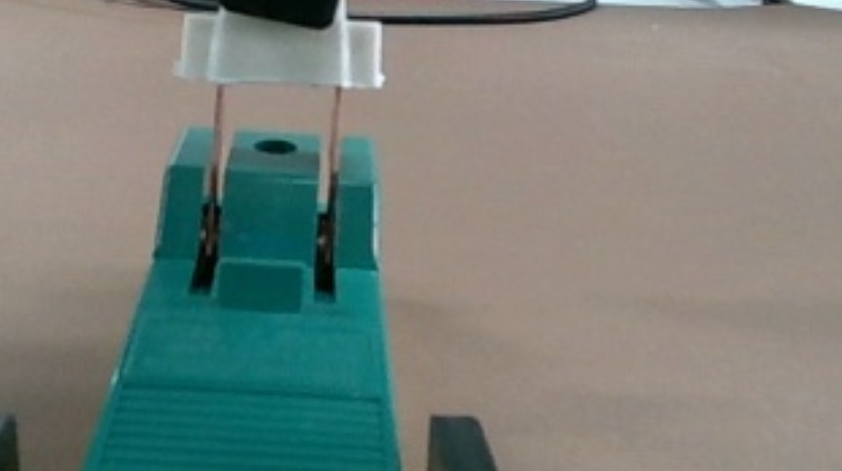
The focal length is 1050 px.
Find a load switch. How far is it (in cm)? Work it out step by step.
Location: (250, 407)
Opposite edges: (103, 405), (395, 415)
Size in pixels = √((395 - 103)² + (415 - 405)²) = 292 px
Real size ≈ 4.2 cm
Depth = focal length × real size / size in pixels = 1050 × 4.2 / 292 = 15.1 cm
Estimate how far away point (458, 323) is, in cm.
24.5
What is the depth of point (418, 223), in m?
0.300
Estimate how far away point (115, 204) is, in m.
0.305
